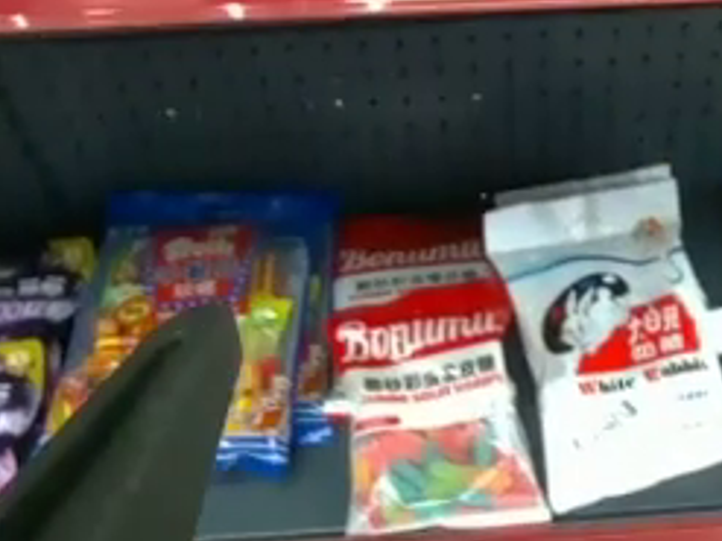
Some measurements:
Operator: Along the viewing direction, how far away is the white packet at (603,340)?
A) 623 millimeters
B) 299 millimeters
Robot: A
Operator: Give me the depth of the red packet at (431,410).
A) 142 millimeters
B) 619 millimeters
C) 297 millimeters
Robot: B
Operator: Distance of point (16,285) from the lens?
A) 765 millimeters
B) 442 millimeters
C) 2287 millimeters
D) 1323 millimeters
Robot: A
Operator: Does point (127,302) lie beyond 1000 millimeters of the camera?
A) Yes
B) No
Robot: B
